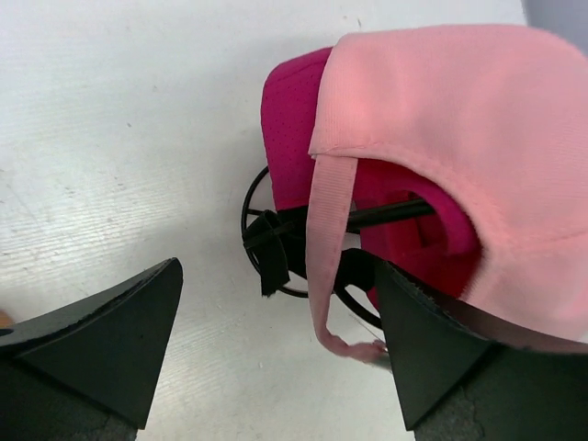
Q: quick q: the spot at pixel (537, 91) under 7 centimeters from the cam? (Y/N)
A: N
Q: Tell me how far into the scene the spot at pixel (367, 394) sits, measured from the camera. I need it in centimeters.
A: 37.6 centimeters
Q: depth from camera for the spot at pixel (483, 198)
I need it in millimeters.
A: 117 millimeters
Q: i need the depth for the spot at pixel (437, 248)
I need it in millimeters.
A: 141 millimeters
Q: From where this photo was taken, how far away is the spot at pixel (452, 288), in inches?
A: 5.4 inches
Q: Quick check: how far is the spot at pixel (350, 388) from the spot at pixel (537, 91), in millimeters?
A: 324 millimeters
